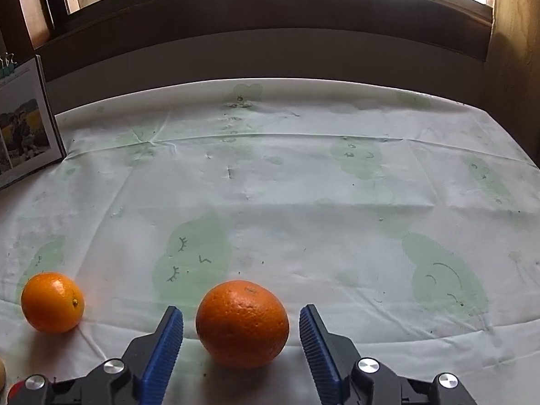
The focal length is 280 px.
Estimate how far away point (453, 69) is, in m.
0.42
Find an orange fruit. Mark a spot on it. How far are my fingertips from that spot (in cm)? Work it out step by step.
Where the fingertips would meet: pixel (243, 318), depth ≈ 12.9 cm
Orange fruit: pixel (242, 325), depth ≈ 10.2 cm
Ahead = object depth - fingertip depth = 10.2 - 12.9 = -2.7 cm
Right of the fingertips ≈ 0.0 cm
Down from the fingertips ≈ -0.5 cm
Total distance = sqrt(ahead^2 + right^2 + down^2) = sqrt((-2.7)^2 + 0.0^2 + (-0.5)^2) = 2.7 cm
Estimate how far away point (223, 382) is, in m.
0.12
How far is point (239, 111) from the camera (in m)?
0.28
